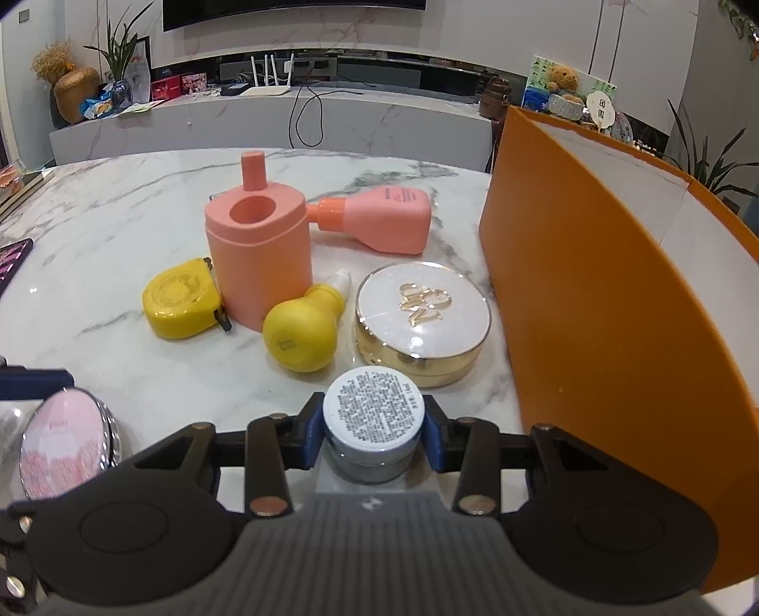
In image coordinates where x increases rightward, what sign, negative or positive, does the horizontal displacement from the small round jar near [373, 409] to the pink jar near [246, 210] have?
negative

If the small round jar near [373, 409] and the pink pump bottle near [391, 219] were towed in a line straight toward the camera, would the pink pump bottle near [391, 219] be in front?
no

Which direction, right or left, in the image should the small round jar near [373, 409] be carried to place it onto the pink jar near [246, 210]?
left

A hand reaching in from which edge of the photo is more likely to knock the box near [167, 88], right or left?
left

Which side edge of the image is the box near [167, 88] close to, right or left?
left

